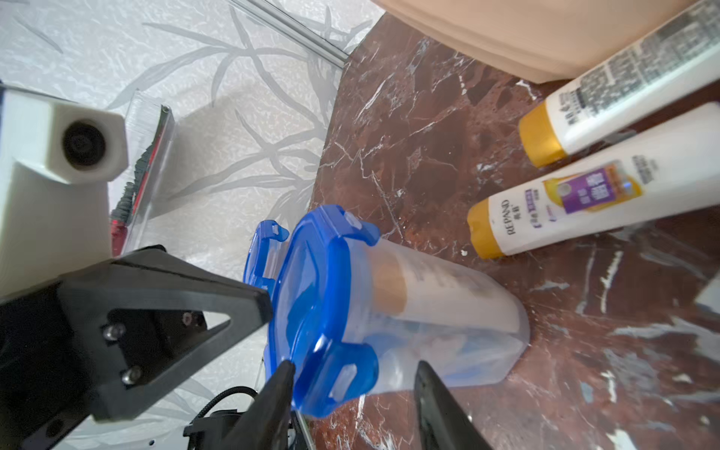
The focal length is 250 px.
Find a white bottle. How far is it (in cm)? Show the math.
Location: (628, 97)
Endpoints: (610, 57), (645, 115)
Size in the image = √((645 - 610)² + (115 - 57)²) = 68 px
Physical size ≈ 3.5 cm
Depth = focal length · physical size / size in the image = 250 · 3.5 / 68 = 12.9 cm
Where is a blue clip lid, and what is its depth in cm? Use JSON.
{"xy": [266, 254], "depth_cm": 25.1}
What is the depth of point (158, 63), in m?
0.549
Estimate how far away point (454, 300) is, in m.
0.130
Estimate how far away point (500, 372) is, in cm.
16.1
